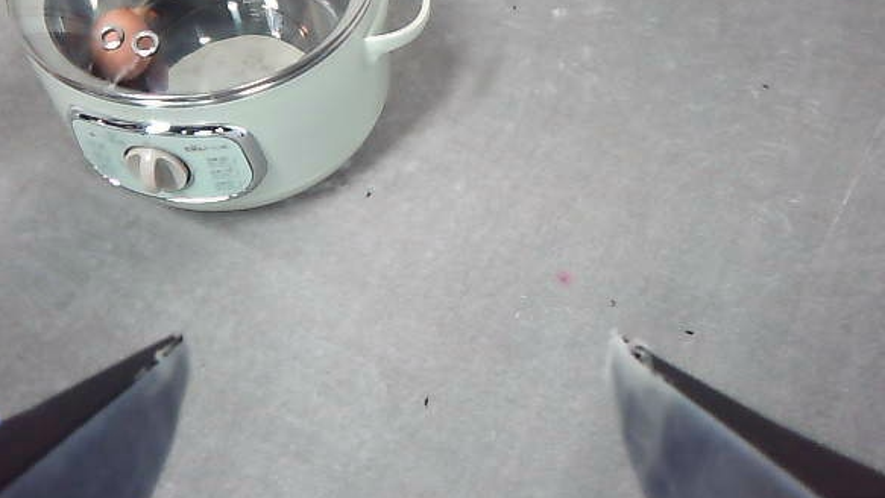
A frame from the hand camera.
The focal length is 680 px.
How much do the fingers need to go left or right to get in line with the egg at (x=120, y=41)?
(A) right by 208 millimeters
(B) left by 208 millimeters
(B) left by 208 millimeters
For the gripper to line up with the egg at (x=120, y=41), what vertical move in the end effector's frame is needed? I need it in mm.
up by 13 millimeters
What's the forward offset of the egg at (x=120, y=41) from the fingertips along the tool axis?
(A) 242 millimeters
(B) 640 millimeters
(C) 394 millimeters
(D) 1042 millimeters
(C) 394 millimeters
